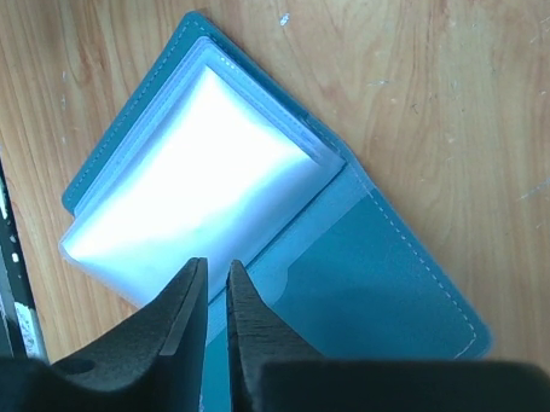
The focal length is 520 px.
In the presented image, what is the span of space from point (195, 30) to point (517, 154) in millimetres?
118

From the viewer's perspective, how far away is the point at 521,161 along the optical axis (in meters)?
0.174

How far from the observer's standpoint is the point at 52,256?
0.241 metres

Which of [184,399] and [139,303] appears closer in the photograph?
[184,399]

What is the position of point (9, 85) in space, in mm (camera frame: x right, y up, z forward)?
(-120, 55, 225)

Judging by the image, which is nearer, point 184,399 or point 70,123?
point 184,399

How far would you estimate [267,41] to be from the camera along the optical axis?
0.188 meters

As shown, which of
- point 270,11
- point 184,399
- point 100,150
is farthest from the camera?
point 100,150

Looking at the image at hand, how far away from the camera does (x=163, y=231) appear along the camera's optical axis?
19.1 centimetres

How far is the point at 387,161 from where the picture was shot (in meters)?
0.187

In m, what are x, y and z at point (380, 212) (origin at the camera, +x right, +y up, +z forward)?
(0.036, -0.002, 0.182)

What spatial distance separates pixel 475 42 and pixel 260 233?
0.313ft

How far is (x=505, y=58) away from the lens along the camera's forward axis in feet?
0.554

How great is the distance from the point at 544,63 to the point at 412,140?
45 mm

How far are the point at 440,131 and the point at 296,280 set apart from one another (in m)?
0.071

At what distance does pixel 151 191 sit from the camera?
0.189m

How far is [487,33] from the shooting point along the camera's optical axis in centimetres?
16.8

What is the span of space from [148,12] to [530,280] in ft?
0.557

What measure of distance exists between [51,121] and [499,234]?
0.186 metres

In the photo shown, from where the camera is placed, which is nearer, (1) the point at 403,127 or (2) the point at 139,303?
(1) the point at 403,127

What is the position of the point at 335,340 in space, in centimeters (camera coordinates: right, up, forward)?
(2.1, -4.7, 18.4)

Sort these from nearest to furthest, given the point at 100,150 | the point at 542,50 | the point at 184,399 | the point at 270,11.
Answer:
the point at 184,399 < the point at 542,50 < the point at 270,11 < the point at 100,150

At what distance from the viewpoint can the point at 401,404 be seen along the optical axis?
0.107ft
